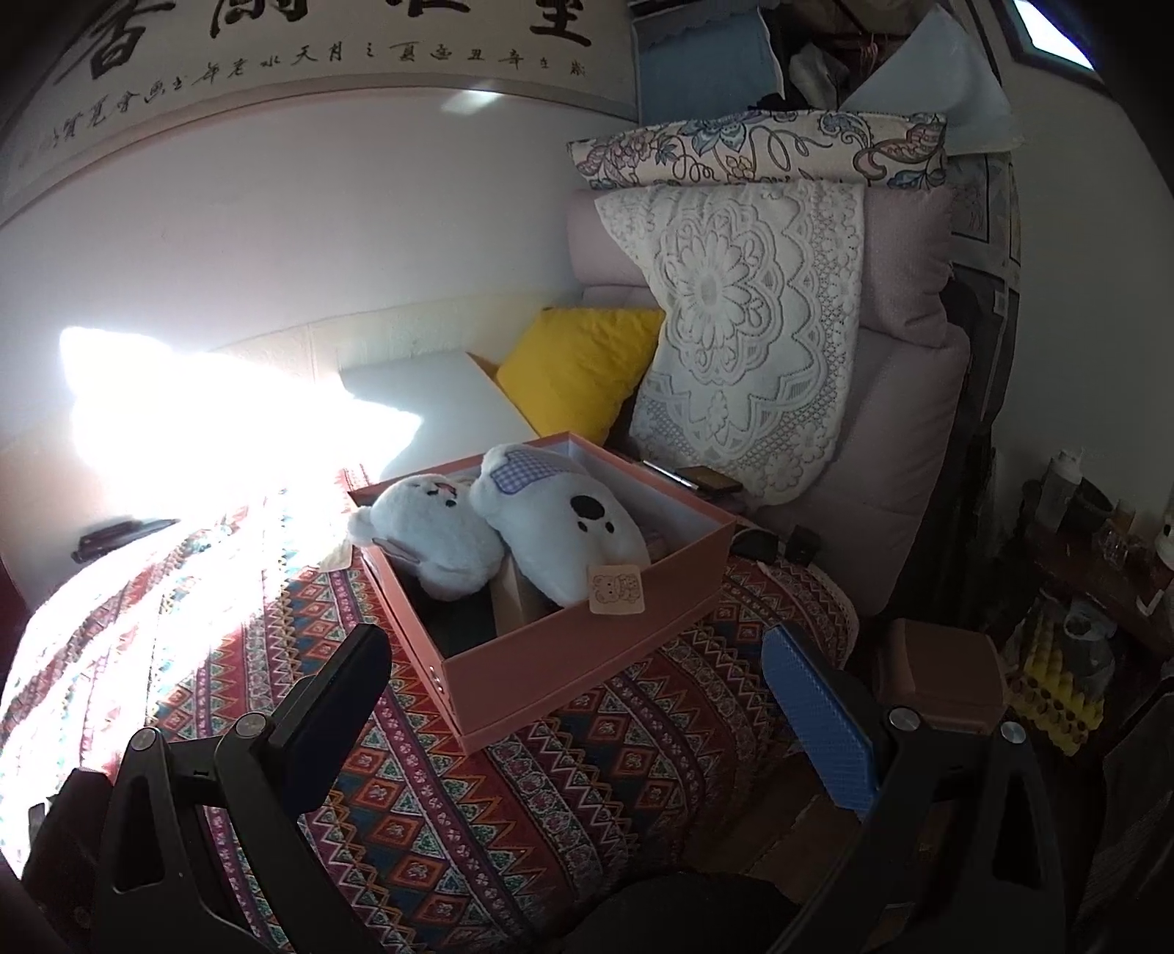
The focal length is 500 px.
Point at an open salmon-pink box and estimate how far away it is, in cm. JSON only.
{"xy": [571, 654], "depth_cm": 44.1}
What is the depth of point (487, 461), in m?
0.519
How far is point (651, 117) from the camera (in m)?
0.901
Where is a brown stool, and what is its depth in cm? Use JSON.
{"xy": [940, 682], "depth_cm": 66.1}
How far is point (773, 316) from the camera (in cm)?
64.3
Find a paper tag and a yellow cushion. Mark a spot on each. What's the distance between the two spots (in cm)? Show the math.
Paper tag: at (615, 586), depth ≈ 43.7 cm
Yellow cushion: at (579, 368), depth ≈ 88.7 cm
Offset in the image plane ≈ 32.8 cm
Depth offset = 88.7 − 43.7 = 45.0 cm
Total distance = √(offset in the image plane² + depth offset²) = √(32.8² + 45.0²) = 55.7 cm
